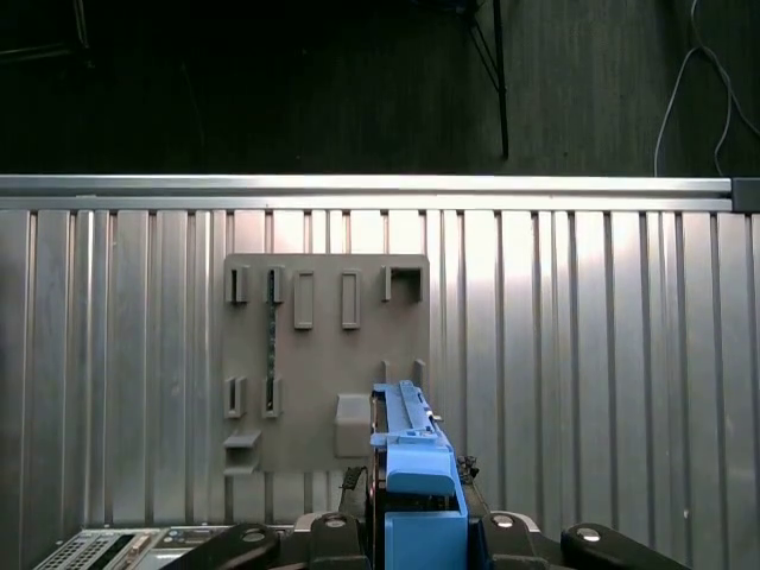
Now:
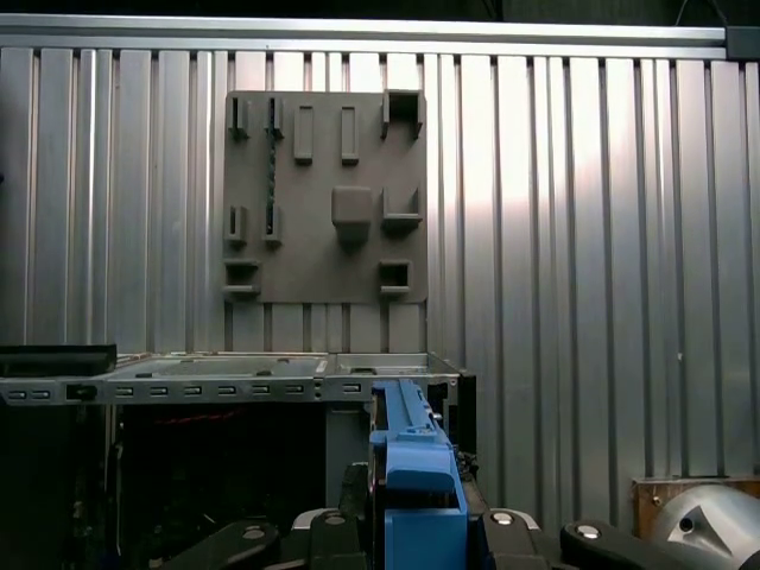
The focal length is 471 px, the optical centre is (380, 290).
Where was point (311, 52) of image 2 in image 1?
[311, 210]
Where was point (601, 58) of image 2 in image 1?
[607, 211]
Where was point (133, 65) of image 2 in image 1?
[131, 225]
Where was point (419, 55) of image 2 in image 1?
[422, 211]
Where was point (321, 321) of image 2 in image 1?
[322, 490]
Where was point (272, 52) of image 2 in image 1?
[271, 210]
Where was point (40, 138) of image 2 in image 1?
[37, 301]
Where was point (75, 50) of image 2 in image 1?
[72, 211]
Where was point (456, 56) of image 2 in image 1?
[459, 211]
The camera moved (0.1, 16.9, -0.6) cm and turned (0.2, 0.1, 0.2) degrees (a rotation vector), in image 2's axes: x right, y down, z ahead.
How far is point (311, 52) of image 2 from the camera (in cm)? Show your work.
In image 1: (311, 210)
Lens distortion: small
With the camera's turn undone = (311, 210) rotated by (-0.2, -0.1, -0.2) degrees = (310, 212)
Parallax in y = 212 - 52 = 160 px
Pixels from centre = 212 - 290 = -78 px
Depth = (focal length * move down - pixels from centre * move ahead) / parallax = (471 * 16.9 - (-78) * (-0.6)) / 160 = (7959.9 - 46.8) / 160 = 7913.1 / 160 = 49.5 cm
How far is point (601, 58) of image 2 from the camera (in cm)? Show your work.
In image 1: (607, 211)
Lens distortion: small
With the camera's turn undone = (607, 211) rotated by (-0.2, -0.1, -0.2) degrees = (606, 212)
Parallax in y = 212 - 58 = 154 px
Pixels from centre = 212 - 290 = -78 px
Depth = (focal length * move down - pixels from centre * move ahead) / parallax = (471 * 16.9 - (-78) * (-0.6)) / 154 = (7959.9 - 46.8) / 154 = 7913.1 / 154 = 51.4 cm
